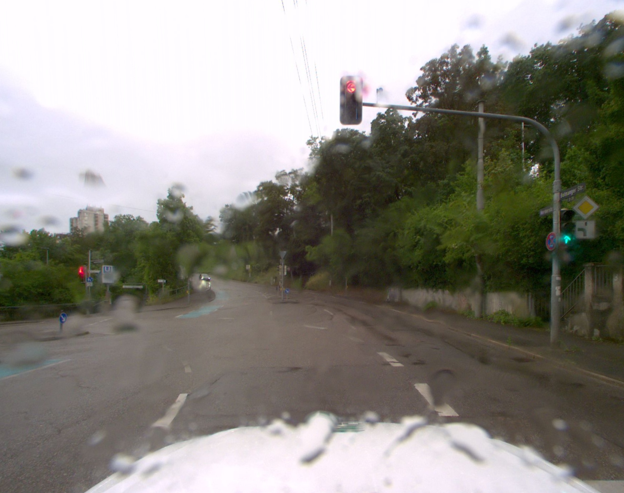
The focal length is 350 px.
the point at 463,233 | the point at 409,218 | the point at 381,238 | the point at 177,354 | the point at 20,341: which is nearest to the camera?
the point at 177,354

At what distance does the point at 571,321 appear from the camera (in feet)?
31.4

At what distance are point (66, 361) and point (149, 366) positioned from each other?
2633mm

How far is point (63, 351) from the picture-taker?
391 inches

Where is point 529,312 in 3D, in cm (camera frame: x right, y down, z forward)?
(771, 228, 1165)

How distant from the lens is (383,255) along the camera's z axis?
83.7ft

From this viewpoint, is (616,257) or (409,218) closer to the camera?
(616,257)

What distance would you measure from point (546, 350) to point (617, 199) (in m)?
4.33

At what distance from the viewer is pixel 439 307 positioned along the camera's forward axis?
19527 millimetres

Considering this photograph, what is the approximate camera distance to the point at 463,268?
54.2 feet

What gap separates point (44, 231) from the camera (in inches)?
2868

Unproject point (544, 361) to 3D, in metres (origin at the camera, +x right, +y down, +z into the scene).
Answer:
(4.91, 2.38, 6.81)

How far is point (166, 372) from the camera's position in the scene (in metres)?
6.58

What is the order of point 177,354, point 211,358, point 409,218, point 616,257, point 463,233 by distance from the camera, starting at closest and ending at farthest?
point 211,358, point 177,354, point 616,257, point 463,233, point 409,218

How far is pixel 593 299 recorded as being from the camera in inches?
346

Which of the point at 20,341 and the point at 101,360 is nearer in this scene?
the point at 101,360

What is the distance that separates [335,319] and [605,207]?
34.5 feet

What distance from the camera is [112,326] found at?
1705 centimetres

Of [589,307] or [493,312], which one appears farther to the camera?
[493,312]

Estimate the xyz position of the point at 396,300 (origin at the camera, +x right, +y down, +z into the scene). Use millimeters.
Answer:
(6569, 4163, 26173)

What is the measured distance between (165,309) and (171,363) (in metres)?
20.2

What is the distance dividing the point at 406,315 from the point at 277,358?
11.0 m

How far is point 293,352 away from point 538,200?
29.5 feet
